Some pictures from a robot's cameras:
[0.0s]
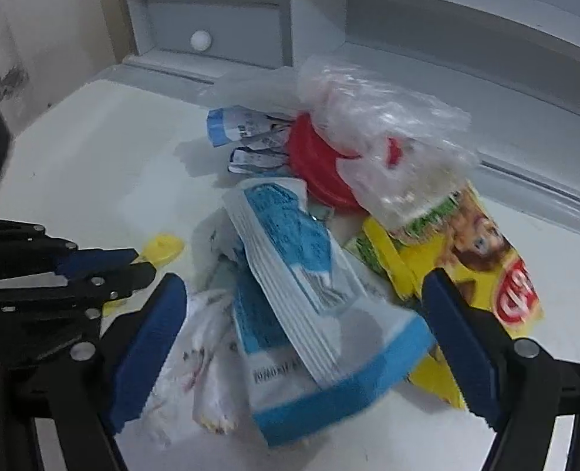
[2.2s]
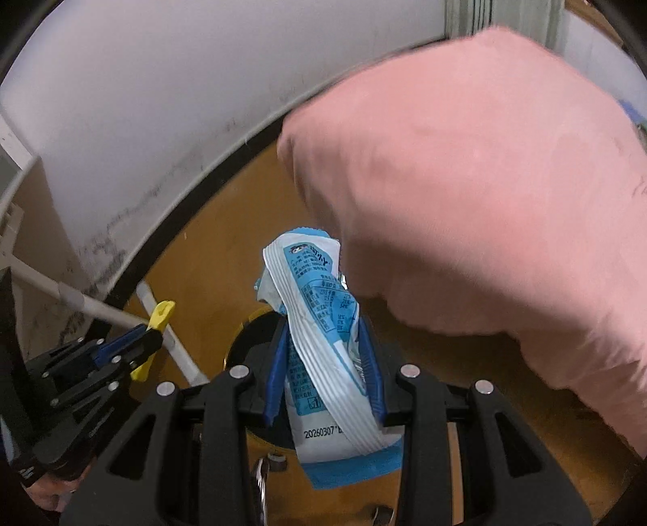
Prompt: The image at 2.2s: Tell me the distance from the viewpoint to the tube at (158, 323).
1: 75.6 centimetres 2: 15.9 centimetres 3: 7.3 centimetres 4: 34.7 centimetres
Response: 2

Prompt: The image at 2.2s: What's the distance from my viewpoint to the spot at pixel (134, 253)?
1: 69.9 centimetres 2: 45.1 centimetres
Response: 1

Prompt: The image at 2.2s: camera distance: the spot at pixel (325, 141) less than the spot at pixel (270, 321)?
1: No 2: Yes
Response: 2

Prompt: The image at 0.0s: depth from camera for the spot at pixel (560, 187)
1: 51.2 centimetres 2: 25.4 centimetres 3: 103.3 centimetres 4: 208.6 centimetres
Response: 2

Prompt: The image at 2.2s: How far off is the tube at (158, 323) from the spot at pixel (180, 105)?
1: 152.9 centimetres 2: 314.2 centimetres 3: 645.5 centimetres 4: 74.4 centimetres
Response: 4

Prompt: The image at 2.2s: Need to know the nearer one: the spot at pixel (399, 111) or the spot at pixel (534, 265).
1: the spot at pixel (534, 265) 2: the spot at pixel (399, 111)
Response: 1

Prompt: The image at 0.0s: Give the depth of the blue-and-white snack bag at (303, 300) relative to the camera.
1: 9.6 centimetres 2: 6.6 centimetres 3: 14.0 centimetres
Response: 3

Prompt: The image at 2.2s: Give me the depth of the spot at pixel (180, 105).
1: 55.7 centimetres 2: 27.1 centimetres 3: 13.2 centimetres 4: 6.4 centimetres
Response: 1

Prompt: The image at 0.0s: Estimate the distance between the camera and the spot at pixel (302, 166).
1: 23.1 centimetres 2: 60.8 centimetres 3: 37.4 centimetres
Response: 1

